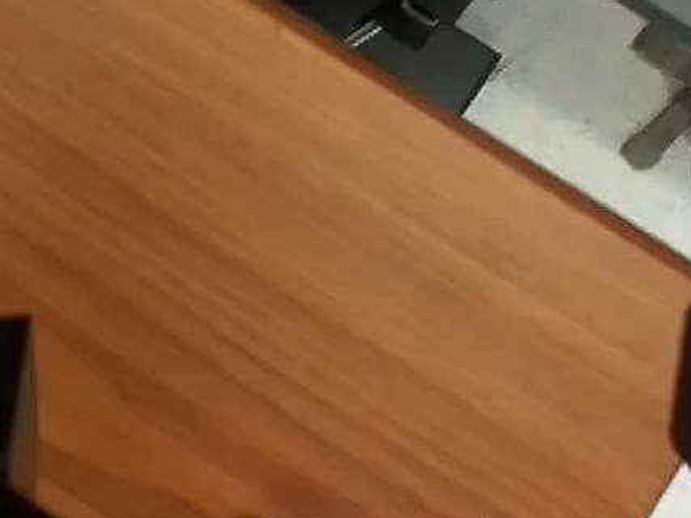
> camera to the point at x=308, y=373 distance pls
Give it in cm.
35.3 cm.
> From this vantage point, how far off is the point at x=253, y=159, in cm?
34.5 cm.
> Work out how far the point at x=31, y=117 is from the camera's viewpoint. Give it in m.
0.333 m.
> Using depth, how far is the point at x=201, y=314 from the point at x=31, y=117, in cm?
7.6 cm.
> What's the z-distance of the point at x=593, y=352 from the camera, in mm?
366 mm.
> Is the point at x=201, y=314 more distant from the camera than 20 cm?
Yes.
